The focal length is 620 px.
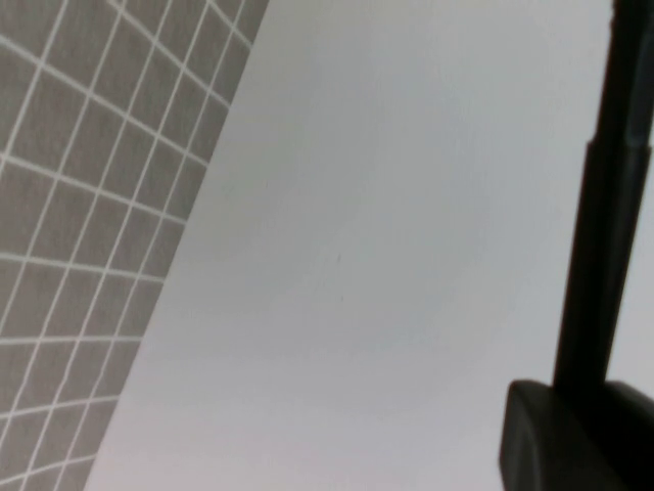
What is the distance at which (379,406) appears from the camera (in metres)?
0.537

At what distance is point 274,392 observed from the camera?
562 mm

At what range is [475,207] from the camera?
54.1 centimetres

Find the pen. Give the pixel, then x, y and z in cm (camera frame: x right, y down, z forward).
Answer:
[609, 204], at (3.2, -0.6, 7.0)

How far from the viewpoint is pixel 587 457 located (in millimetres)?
88

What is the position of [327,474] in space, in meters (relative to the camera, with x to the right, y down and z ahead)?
(0.002, 0.187, 0.540)

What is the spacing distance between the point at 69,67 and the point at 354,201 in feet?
0.850

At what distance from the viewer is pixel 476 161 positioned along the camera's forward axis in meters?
0.547

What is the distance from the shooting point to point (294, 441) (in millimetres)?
551

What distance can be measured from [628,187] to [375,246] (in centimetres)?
48.9

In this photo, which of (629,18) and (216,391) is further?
(216,391)

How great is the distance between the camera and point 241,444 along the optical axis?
561 millimetres

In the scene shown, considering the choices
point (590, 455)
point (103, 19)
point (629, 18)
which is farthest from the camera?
point (103, 19)

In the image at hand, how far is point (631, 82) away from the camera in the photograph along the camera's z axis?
0.065 meters

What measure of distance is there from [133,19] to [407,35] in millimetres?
249

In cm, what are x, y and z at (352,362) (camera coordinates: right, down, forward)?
(2.4, 9.2, 54.9)

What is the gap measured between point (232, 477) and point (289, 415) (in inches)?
2.97

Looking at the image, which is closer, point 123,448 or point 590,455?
point 590,455
